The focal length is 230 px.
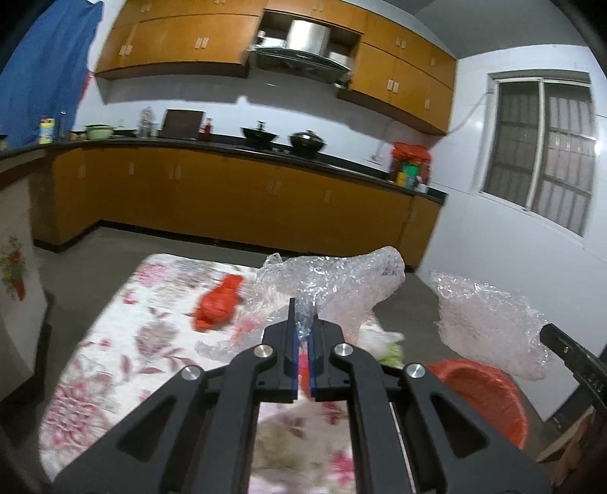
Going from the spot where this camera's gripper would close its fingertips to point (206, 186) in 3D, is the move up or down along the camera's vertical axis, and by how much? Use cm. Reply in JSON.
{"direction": "up", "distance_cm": 48.7}

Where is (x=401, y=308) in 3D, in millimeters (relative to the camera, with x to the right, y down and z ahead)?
(717, 437, 1537)

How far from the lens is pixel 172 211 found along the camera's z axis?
5.209 ft

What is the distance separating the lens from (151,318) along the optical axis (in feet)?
1.102

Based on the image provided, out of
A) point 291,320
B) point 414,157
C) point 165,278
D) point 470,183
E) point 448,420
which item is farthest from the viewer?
point 414,157

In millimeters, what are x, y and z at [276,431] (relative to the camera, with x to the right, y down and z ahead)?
(-31, 227, 222)

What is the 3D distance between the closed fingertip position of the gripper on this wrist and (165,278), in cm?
43.8

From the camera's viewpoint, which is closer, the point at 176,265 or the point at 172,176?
the point at 176,265

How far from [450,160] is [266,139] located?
1.720 metres

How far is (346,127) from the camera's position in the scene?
2.047m

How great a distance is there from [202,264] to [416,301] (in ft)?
5.496

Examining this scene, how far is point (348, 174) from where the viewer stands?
1691 mm

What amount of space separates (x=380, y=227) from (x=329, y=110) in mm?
1223

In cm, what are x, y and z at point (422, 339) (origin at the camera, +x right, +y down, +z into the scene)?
(75.5, 56.9, 124.0)

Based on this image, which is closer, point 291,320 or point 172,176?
point 291,320

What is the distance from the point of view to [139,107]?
1.604 metres

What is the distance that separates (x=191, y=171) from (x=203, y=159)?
5.13 inches

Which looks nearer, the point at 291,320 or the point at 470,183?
the point at 291,320

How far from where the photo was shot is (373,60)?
1474 millimetres

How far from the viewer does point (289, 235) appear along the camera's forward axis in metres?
1.817

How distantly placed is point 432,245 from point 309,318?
2.278 m

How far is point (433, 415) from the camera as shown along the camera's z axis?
0.144 ft

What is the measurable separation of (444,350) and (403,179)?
5.301 ft

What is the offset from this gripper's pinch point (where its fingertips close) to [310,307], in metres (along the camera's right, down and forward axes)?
(0.005, -0.005, -0.016)

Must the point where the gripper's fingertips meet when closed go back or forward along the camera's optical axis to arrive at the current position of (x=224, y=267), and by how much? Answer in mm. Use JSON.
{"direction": "forward", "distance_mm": 419}

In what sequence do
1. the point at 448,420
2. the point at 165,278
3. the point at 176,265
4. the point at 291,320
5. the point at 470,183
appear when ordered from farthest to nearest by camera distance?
the point at 470,183 > the point at 176,265 > the point at 165,278 > the point at 291,320 > the point at 448,420

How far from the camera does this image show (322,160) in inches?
83.72
